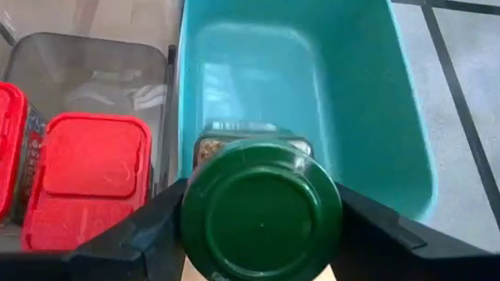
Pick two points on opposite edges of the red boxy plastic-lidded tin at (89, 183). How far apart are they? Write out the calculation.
Actual size ~ 4.8 cm
Edges: (35, 180), (147, 187)
Size in the image = sqrt((147 - 35)**2 + (187 - 180)**2) = 112 px
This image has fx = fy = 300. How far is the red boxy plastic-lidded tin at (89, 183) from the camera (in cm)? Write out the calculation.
Distance from the camera = focal length * actual size / size in the image = 300 * 4.8 / 112 = 12.9 cm
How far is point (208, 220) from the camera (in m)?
0.079
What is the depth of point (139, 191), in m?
0.135
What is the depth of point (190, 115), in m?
0.230
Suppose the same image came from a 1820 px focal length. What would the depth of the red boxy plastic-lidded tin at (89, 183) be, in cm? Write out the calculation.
Distance from the camera = focal length * actual size / size in the image = 1820 * 4.8 / 112 = 78.0 cm
